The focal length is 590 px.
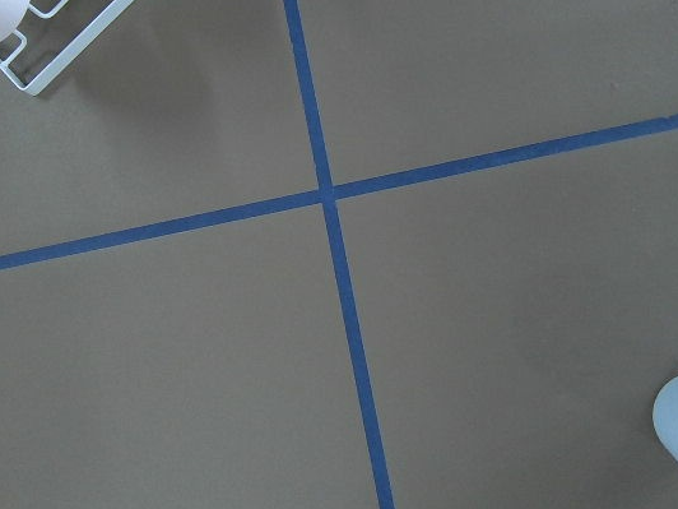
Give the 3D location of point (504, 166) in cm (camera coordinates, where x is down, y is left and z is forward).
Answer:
(-6.0, -11.3, 40.3)

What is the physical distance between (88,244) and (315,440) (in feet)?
0.713

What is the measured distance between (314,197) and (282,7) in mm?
141

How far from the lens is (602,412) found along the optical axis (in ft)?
1.282

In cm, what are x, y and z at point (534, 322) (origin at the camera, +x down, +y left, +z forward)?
(4.5, -13.1, 39.8)

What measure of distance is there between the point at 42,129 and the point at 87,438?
0.230 m

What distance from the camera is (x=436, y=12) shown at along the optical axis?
413mm

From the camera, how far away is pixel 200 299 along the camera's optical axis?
16.77 inches

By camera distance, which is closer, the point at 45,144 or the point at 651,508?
the point at 651,508

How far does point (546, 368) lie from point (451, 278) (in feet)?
0.280

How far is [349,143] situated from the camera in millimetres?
417

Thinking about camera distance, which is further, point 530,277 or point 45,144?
point 45,144

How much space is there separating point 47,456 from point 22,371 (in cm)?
6.4

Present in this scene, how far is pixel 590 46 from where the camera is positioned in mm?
399

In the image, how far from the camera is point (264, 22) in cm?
42.7

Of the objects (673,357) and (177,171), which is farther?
(177,171)

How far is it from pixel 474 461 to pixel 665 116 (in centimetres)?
26.4

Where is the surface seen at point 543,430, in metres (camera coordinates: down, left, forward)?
(0.117, -0.136, 0.395)

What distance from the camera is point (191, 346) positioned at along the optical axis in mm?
426

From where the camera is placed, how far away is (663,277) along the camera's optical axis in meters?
0.389

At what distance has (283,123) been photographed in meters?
0.423
